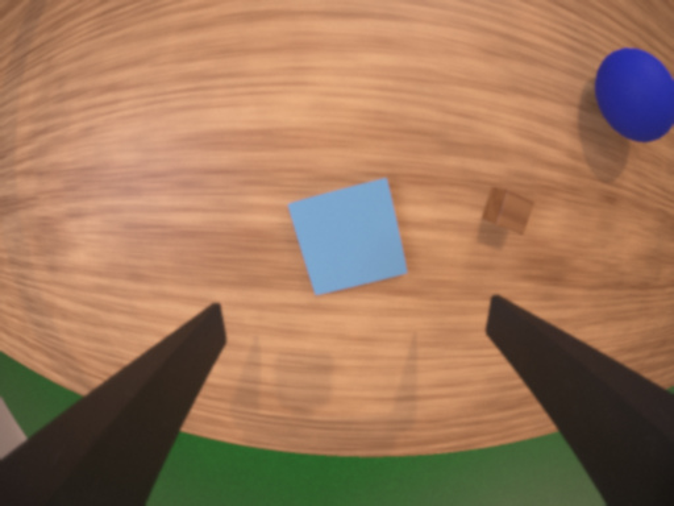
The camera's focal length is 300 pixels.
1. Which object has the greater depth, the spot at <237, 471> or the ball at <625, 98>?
I'd go with the spot at <237, 471>.
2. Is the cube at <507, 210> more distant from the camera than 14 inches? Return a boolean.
false
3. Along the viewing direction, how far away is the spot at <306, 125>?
The camera is 6.2 inches from the spot at <306, 125>.
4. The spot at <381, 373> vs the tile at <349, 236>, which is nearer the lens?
Going with the tile at <349, 236>.
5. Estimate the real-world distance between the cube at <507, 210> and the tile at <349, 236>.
About 3.6 inches, straight-line.
